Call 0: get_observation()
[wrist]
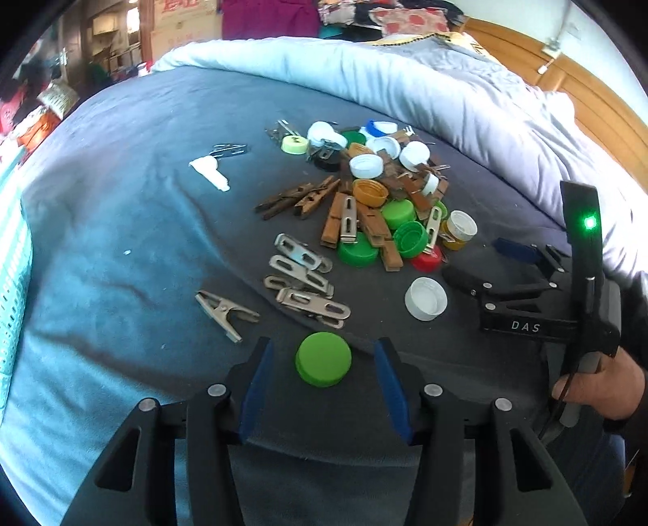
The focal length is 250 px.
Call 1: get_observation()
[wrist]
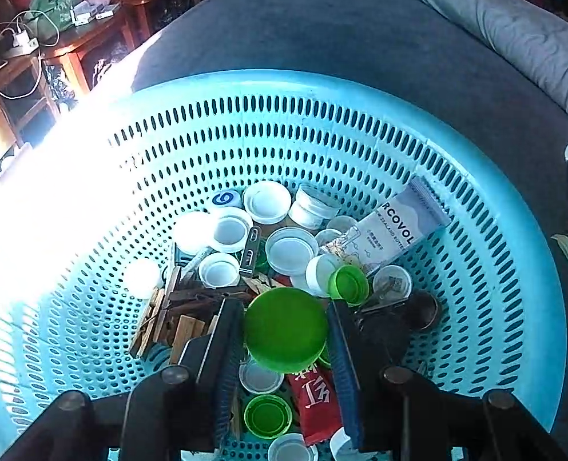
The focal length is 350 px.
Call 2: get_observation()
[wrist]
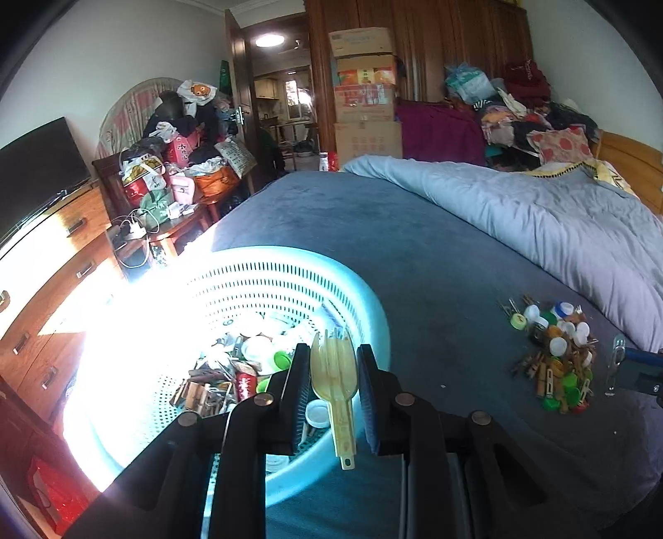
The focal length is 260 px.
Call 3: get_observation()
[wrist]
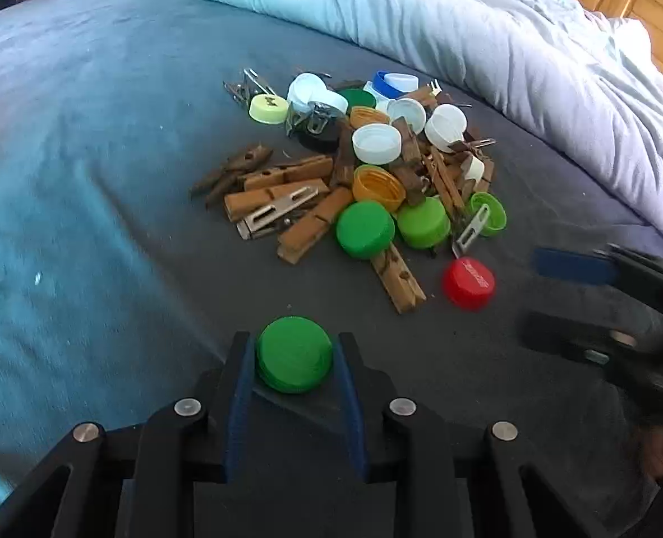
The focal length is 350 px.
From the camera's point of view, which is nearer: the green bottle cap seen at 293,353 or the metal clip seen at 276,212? green bottle cap
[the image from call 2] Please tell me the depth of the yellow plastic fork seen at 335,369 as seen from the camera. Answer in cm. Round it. 11
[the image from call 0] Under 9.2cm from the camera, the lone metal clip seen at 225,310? No.
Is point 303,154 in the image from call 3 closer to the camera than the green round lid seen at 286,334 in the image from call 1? No.
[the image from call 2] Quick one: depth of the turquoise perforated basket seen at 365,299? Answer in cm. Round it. 26
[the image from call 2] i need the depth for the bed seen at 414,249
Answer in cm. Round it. 56
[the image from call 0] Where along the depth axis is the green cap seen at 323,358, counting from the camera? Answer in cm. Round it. 12
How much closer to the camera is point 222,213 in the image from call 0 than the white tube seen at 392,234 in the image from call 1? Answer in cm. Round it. 7
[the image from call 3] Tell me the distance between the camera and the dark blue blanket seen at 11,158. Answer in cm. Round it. 16
